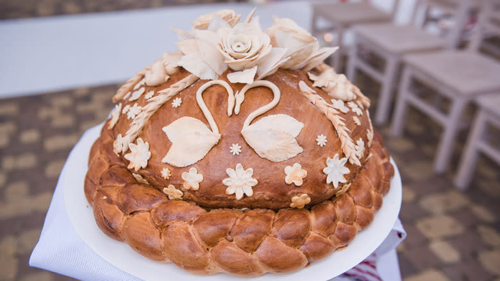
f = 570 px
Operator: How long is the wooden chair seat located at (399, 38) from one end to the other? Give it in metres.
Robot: 0.43 meters
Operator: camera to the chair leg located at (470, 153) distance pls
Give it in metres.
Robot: 2.23 meters
